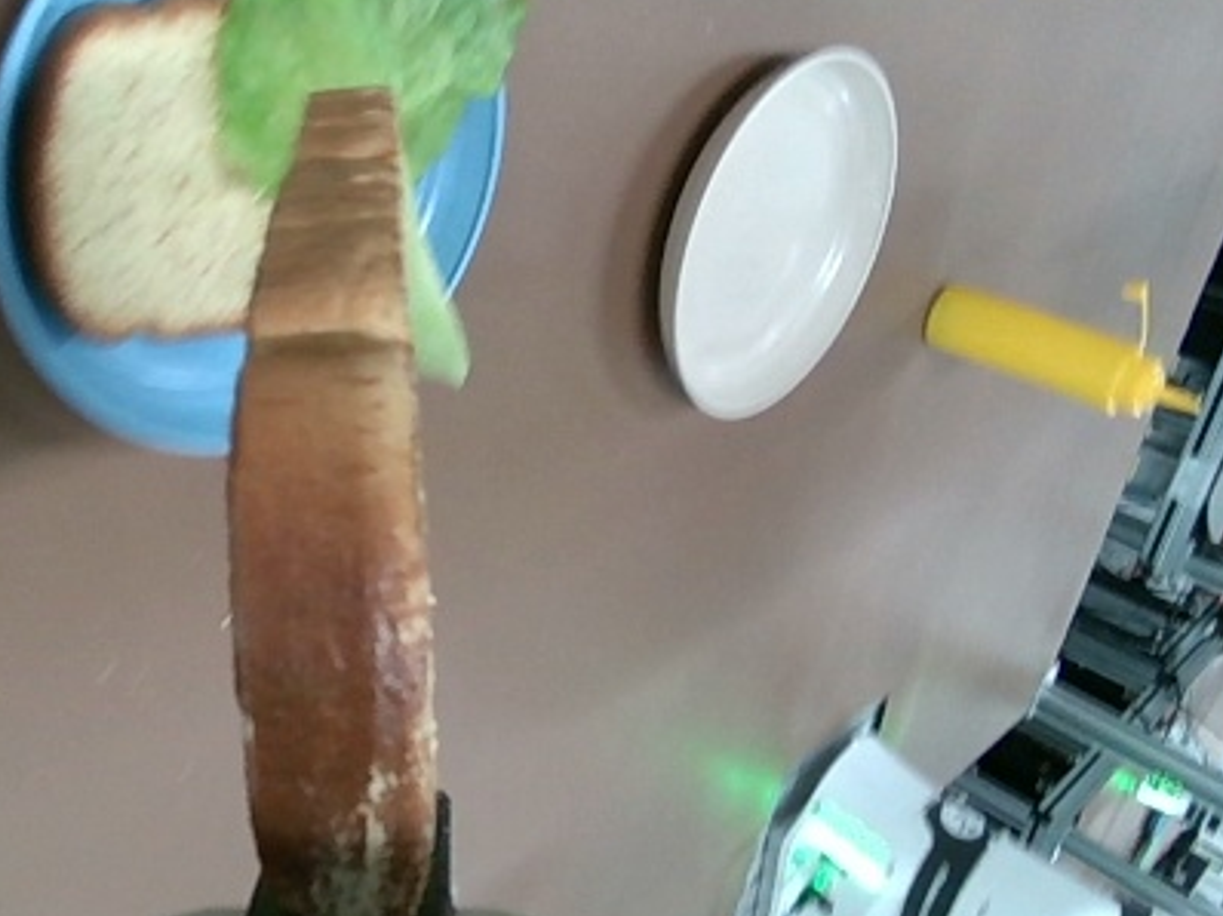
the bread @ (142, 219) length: 10 cm
